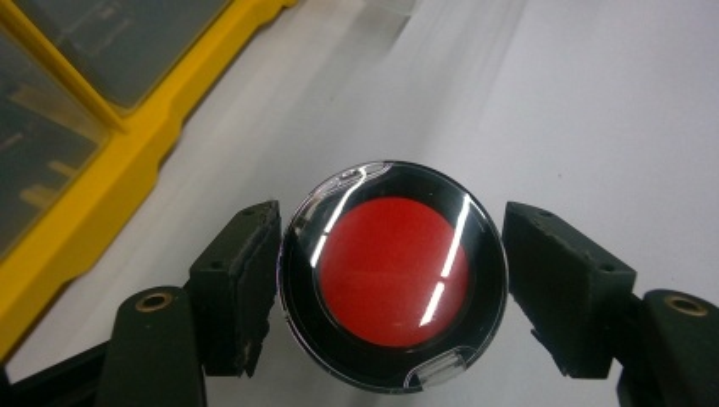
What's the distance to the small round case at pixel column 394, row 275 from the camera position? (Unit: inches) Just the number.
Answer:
3.3
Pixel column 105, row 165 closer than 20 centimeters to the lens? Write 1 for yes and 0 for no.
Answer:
1
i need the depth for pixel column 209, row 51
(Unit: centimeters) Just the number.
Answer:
19.1
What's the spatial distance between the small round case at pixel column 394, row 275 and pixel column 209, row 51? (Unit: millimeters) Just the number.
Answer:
168
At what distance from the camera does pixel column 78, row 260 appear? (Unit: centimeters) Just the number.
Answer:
15.5
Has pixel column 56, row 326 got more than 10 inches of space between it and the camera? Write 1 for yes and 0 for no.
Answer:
0
